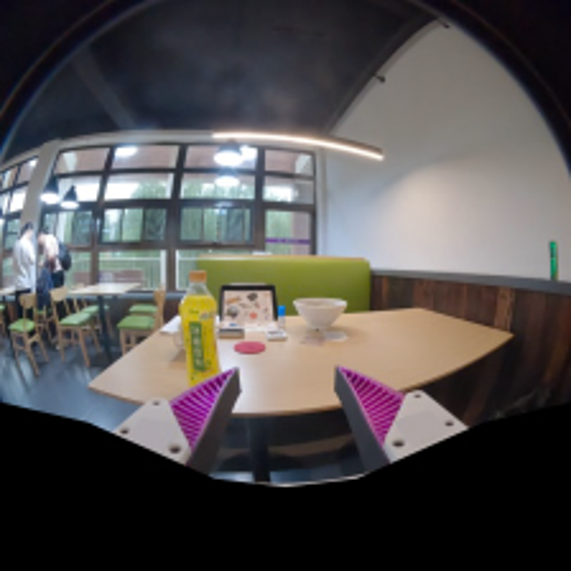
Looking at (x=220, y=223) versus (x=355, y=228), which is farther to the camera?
(x=220, y=223)

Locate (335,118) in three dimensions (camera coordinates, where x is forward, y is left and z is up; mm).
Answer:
(2400, -672, 2307)

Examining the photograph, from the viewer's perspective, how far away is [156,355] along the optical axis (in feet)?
1.603

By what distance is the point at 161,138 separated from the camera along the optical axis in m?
2.533

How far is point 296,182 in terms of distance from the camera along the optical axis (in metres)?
3.399

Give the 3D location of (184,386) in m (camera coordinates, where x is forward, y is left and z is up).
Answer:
(0.366, 0.198, -0.198)

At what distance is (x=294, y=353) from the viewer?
1.936 ft

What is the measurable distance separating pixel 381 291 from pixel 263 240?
213.5 cm

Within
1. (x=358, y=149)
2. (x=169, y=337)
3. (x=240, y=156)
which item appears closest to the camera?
(x=169, y=337)

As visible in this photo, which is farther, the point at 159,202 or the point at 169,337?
the point at 159,202

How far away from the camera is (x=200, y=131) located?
2.646 m

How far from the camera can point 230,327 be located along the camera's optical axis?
30.47 inches

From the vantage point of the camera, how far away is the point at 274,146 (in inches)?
123.75

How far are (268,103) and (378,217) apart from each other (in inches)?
85.00

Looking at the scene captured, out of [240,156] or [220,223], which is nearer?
[240,156]

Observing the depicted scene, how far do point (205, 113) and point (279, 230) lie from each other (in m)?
2.245

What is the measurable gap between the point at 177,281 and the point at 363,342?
307.2 centimetres

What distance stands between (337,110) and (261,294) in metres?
2.798

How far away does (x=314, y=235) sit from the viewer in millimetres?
3530

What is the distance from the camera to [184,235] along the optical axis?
3.030m

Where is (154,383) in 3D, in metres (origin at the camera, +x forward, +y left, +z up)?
(0.351, 0.264, -0.198)

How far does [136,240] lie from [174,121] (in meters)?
1.998

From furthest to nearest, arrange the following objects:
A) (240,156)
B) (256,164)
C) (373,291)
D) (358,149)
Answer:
(256,164) > (240,156) > (373,291) > (358,149)
